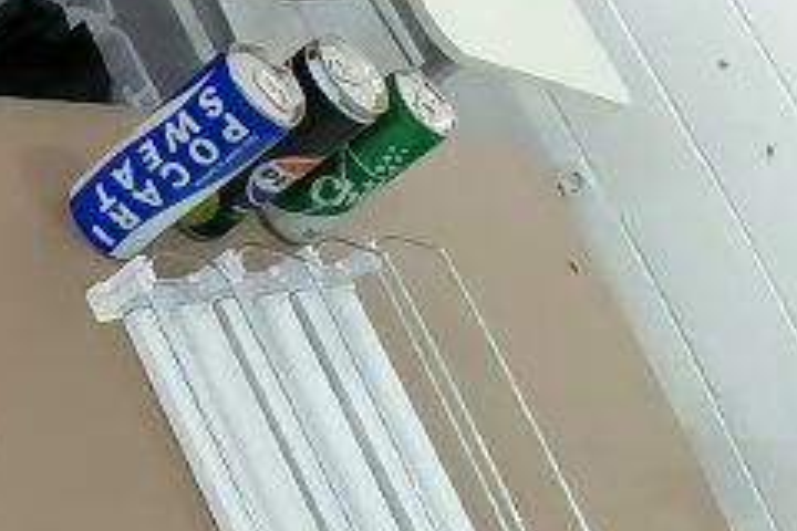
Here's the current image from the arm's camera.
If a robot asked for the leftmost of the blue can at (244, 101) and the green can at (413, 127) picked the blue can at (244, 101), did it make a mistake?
no
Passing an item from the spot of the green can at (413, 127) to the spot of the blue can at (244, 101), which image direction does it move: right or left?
left
